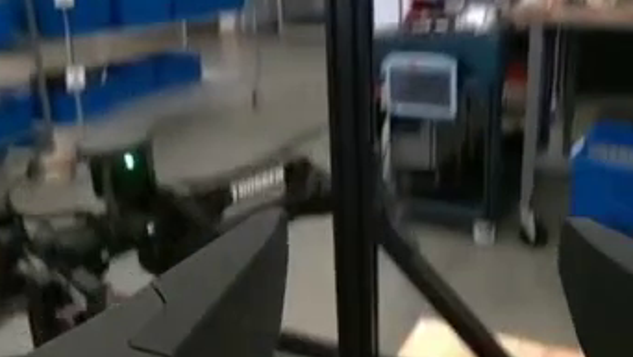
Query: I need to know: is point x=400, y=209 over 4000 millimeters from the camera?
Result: No.
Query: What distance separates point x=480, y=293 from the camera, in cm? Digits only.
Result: 219.9
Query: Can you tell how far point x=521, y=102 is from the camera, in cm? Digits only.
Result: 247.6
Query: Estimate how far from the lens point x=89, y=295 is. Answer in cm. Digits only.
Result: 58.7
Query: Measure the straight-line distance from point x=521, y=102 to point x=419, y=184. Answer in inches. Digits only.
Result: 24.9
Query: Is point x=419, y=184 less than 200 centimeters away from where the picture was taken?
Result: No.
